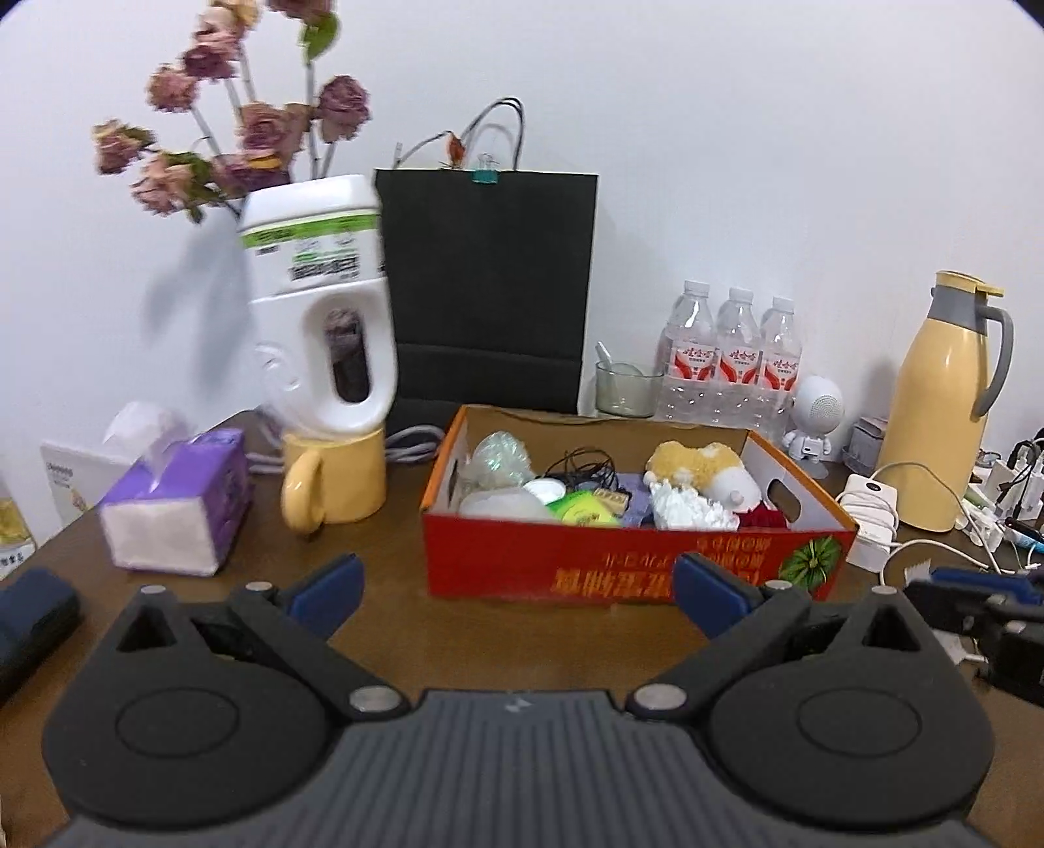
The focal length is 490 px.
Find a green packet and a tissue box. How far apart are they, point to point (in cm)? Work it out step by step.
Green packet: pixel (581, 511), depth ≈ 39.2 cm
Tissue box: pixel (179, 522), depth ≈ 28.2 cm
Gap in the image plane ≈ 29.2 cm
Depth gap = 39.2 - 28.2 = 11.0 cm
Straight-line distance = √(gap in the image plane² + depth gap²) = √(29.2² + 11.0²) = 31.2 cm
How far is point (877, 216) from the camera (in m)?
0.51
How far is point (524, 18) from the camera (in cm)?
46.1
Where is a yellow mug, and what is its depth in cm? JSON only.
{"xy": [335, 481], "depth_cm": 38.4}
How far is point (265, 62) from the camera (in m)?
0.48
